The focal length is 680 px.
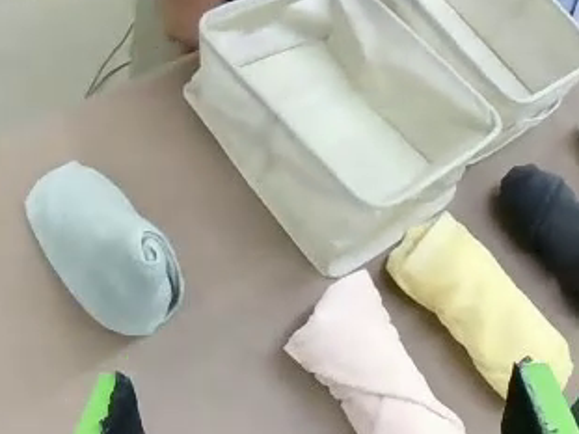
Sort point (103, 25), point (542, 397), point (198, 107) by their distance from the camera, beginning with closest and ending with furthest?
point (542, 397)
point (198, 107)
point (103, 25)

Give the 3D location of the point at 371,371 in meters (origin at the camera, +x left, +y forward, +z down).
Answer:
(-0.073, 0.589, 0.138)

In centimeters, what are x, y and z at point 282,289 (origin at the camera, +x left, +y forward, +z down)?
(0.8, 67.5, 7.3)

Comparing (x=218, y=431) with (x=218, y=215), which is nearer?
(x=218, y=431)

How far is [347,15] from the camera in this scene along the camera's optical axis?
2.512ft

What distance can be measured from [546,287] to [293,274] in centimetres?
31.7

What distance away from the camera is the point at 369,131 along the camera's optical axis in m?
0.795

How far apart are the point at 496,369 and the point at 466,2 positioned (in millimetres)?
548

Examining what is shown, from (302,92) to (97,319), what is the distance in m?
0.364

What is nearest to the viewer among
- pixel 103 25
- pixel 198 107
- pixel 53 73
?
pixel 198 107

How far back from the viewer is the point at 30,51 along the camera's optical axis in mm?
1791

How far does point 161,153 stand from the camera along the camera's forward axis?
0.710m

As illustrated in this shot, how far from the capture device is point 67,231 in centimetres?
56.4

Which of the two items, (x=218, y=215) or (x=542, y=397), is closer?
(x=542, y=397)

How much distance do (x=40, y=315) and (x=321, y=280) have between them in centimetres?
28.3

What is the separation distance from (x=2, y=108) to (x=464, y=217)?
1352 mm

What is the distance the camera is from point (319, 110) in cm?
78.9

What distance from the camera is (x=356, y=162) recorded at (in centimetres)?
76.8

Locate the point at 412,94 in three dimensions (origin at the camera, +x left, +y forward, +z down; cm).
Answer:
(-14.0, 75.2, -14.0)

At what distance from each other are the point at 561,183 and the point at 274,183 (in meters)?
0.341

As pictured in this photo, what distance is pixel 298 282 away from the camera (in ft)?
2.246

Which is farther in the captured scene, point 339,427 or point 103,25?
point 103,25

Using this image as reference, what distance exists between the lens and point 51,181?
0.621 metres
